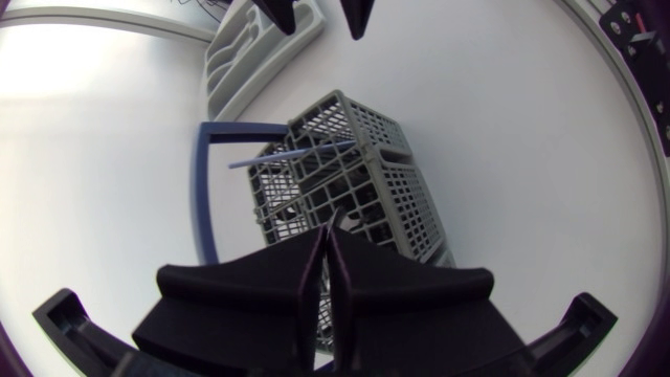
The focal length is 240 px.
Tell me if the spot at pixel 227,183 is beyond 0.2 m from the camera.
Yes.

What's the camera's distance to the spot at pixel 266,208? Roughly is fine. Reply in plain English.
From the lens, the spot at pixel 266,208 is about 0.24 m away.

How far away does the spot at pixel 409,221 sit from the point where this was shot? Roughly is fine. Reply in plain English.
The spot at pixel 409,221 appears at a camera distance of 0.18 m.

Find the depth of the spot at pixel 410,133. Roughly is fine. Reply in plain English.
From the lens, the spot at pixel 410,133 is about 0.26 m away.

